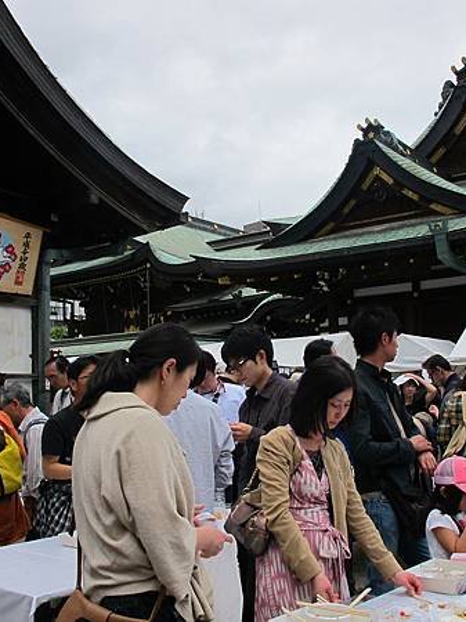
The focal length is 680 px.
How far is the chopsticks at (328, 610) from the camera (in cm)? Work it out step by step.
Edges: (293, 611), (370, 612)
Physical size: about 28.3 cm
Size in pixels = sqrt((370 - 293)^2 + (612 - 611)^2) = 77 px
Distance from the camera = focal length * physical size / size in pixels = 680 * 28.3 / 77 = 249.9 cm
